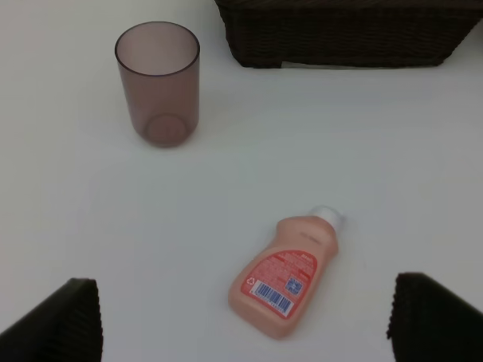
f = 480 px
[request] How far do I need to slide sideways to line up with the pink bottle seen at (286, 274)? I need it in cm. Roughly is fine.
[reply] 4 right
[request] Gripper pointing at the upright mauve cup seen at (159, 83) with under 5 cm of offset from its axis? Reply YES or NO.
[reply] NO
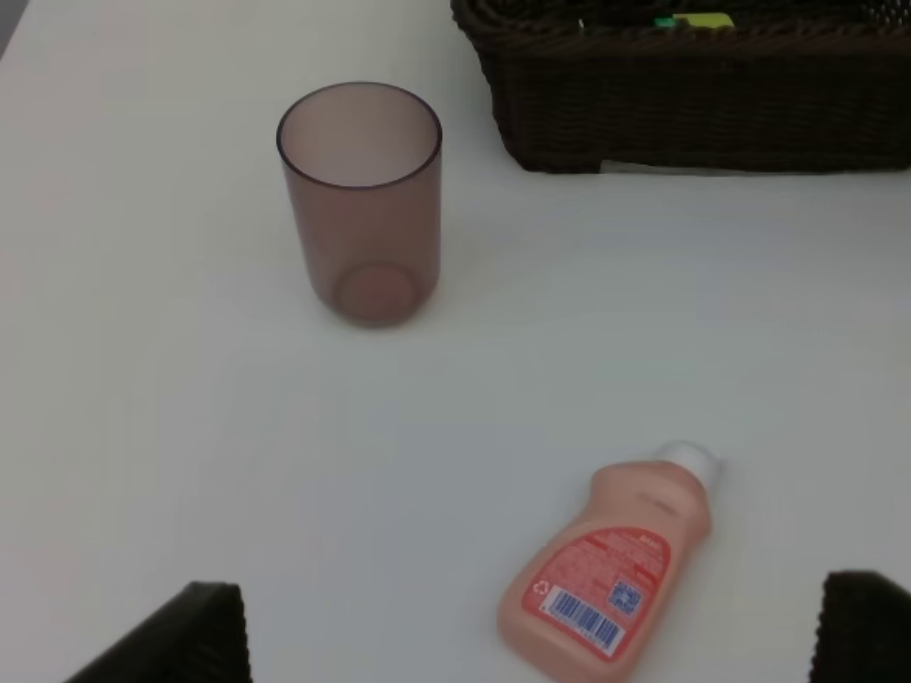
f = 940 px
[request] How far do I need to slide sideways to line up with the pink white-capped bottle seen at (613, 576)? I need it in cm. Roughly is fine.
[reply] 4 right
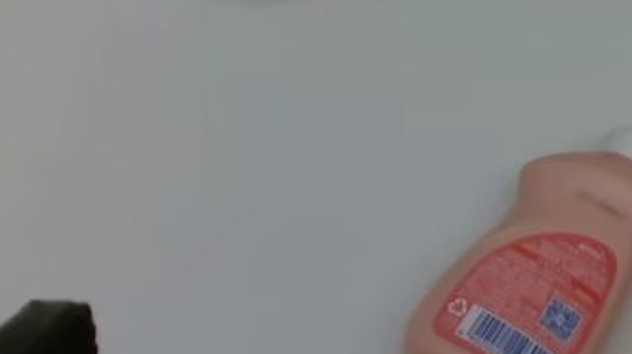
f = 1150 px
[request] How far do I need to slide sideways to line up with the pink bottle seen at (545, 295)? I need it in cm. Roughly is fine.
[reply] 4 right
